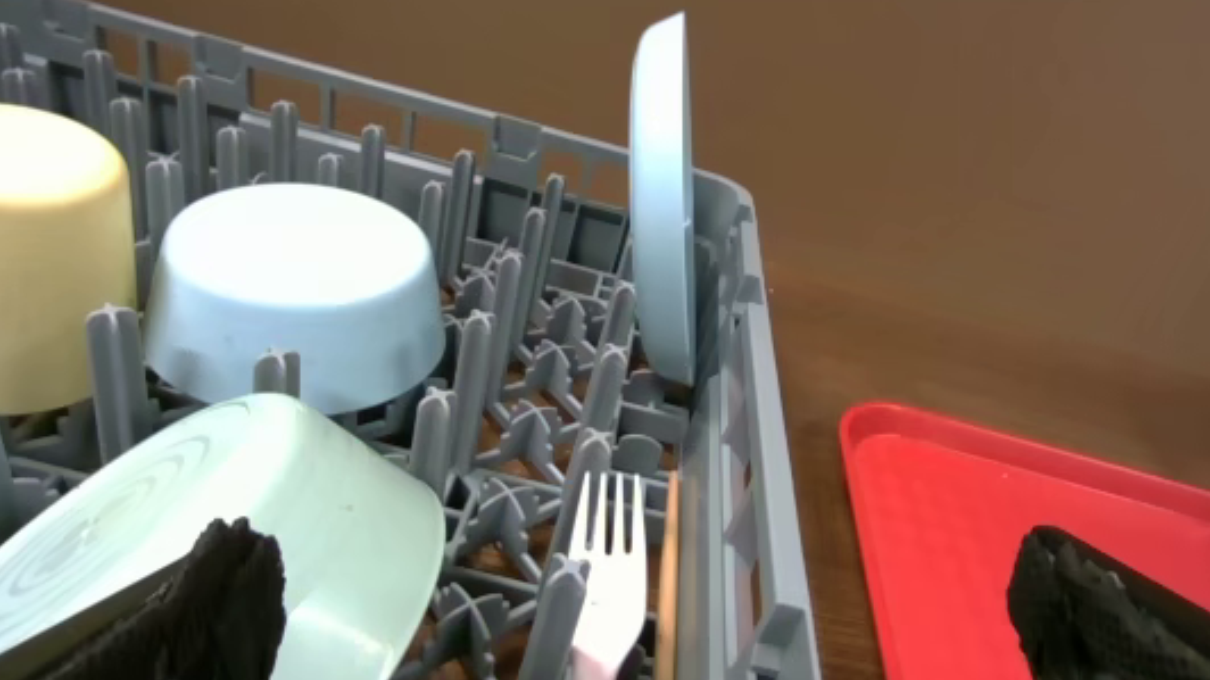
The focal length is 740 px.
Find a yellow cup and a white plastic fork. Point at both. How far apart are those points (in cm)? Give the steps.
Yellow cup: pixel (26, 246), depth: about 22.1 cm
White plastic fork: pixel (612, 612), depth: about 21.5 cm
Offset in the image plane: about 20.8 cm
Depth offset = 22.1 - 21.5 = 0.6 cm
Straight-line distance = sqrt(offset in the image plane^2 + depth offset^2) = sqrt(20.8^2 + 0.6^2) = 20.8 cm
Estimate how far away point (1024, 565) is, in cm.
9.4
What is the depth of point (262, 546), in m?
0.092
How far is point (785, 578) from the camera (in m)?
0.193
